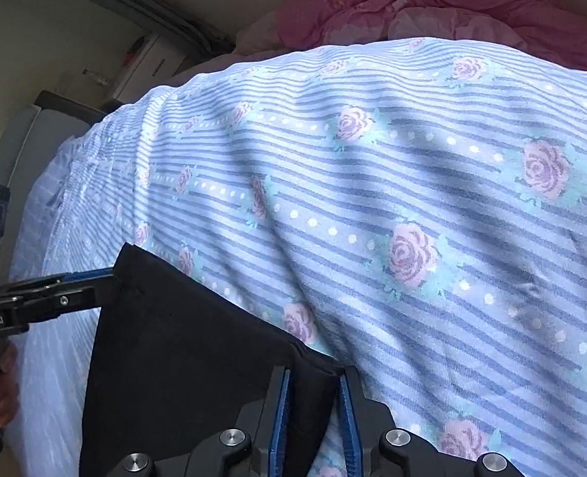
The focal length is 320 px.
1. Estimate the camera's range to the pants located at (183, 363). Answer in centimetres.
Approximately 15.2 centimeters.
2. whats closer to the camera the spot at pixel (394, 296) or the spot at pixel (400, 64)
The spot at pixel (394, 296).
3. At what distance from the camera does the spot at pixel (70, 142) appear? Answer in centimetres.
Approximately 101.6 centimeters.
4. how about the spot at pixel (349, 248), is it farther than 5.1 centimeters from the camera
Yes.
